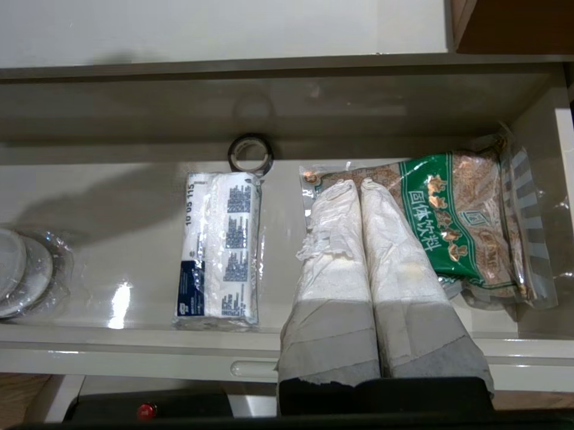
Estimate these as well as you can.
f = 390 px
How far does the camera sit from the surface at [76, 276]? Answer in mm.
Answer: 550 millimeters
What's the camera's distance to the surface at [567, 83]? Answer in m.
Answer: 0.361 meters
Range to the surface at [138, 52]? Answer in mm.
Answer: 375 millimeters
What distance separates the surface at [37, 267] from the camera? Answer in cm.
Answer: 53.2 centimeters
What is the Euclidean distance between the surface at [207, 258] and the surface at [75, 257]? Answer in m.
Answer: 0.210 meters
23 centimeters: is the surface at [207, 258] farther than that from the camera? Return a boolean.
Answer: True
